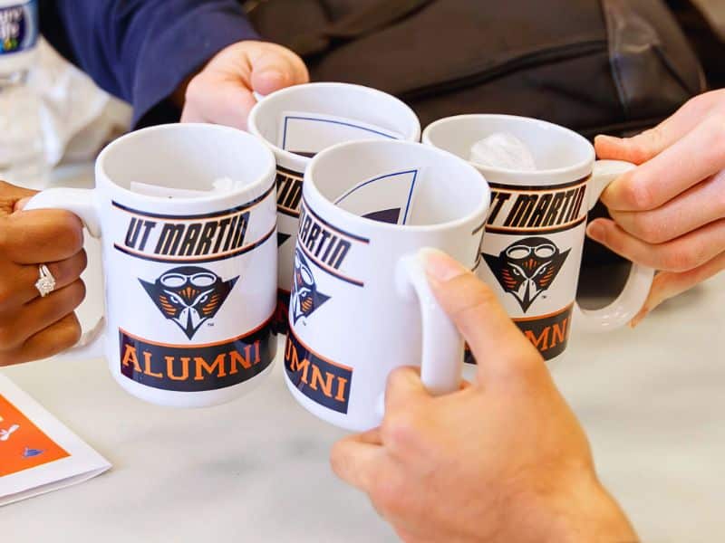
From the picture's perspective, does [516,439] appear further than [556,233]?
No

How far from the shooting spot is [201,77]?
0.78m

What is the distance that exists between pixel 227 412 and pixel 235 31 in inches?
14.4

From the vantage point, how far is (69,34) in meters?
1.05

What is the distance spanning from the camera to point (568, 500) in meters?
0.45

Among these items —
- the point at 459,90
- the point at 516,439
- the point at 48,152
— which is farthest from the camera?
the point at 48,152

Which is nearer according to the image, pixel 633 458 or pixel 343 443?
pixel 343 443

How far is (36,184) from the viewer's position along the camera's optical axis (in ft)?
3.27

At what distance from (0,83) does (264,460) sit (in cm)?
65

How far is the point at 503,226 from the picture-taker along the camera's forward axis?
0.55 metres

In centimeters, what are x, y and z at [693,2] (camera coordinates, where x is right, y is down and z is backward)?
(34, -28, -93)

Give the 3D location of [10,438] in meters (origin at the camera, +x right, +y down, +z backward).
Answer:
(-0.24, 0.11, -0.62)

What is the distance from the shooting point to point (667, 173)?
24.5 inches

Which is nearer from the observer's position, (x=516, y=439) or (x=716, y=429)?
(x=516, y=439)

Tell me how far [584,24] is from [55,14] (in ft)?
1.97

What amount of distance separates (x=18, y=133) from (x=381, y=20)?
49cm

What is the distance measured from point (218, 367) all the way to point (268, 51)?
333 millimetres

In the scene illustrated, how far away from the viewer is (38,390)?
675mm

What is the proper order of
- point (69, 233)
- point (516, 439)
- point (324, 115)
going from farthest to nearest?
1. point (324, 115)
2. point (69, 233)
3. point (516, 439)

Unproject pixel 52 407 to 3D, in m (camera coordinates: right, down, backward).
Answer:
(-0.22, 0.10, -0.66)

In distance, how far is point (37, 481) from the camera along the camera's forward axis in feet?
1.91

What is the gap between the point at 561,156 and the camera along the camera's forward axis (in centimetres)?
61

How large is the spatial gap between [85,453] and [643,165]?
16.7 inches
